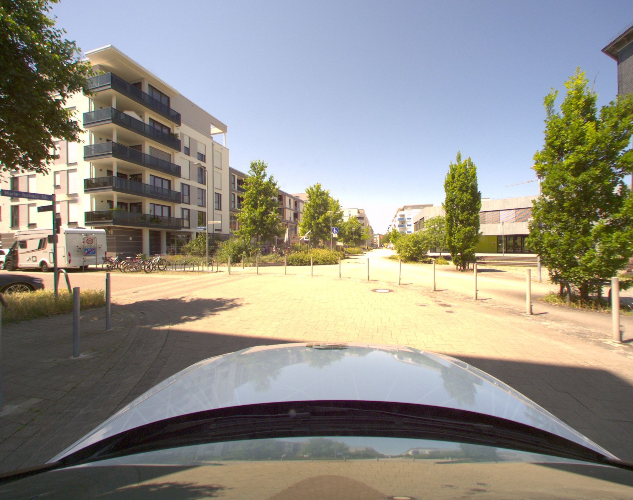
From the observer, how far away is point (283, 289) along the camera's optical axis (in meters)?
9.10

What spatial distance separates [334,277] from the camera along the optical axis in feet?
39.8

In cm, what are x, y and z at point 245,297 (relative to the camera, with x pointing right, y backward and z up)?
(-216, -787, -145)

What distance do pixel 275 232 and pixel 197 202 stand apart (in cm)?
1502

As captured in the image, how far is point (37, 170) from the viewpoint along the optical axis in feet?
22.8

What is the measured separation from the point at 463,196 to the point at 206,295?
541 inches

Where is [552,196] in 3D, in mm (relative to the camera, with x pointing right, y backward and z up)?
(5541, -5789, 1230)

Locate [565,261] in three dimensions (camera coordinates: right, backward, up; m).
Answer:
(5.84, -5.82, -0.26)

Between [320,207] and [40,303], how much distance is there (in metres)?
25.6

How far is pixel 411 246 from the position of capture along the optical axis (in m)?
21.4

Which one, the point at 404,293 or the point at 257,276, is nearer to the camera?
the point at 404,293

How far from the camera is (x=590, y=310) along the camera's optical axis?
5.50 meters

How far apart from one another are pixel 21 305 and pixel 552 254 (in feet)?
41.4

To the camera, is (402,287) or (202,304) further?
(402,287)

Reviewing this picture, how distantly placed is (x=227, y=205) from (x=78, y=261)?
69.5 ft

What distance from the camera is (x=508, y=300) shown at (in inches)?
256

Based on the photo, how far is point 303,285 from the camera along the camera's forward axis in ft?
32.4

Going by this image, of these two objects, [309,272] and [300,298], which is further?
[309,272]

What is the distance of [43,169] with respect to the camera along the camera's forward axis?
6.92 m

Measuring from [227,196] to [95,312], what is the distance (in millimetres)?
32544

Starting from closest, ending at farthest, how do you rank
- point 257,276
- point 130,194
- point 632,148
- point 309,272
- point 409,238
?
point 632,148 → point 257,276 → point 309,272 → point 409,238 → point 130,194

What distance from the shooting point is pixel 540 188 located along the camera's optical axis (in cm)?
589

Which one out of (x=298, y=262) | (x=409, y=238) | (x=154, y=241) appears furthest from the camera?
(x=154, y=241)
